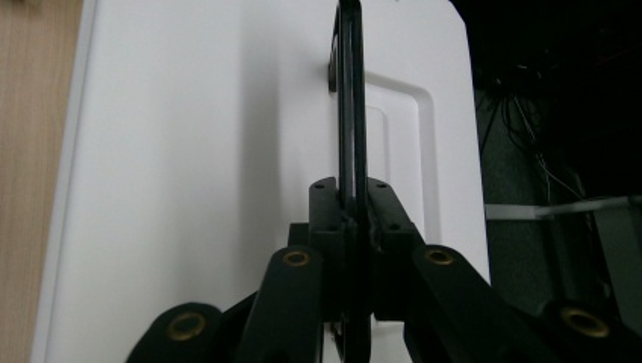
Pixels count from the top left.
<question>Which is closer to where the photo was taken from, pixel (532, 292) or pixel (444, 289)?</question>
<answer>pixel (444, 289)</answer>
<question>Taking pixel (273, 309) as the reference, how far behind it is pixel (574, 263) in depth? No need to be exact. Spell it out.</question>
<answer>one hundred fifty-three centimetres</answer>
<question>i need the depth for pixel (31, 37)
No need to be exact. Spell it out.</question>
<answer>twenty-seven centimetres</answer>
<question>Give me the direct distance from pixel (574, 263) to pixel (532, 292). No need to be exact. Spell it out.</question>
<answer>thirty-eight centimetres</answer>
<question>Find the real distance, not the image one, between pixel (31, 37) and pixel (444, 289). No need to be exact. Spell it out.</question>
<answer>thirty-seven centimetres</answer>
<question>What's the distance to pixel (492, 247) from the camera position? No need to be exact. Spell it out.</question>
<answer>one hundred thirty-six centimetres</answer>
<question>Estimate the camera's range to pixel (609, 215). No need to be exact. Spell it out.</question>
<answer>one hundred twenty-eight centimetres</answer>
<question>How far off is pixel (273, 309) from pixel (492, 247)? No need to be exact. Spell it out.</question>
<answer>one hundred fifty-one centimetres</answer>
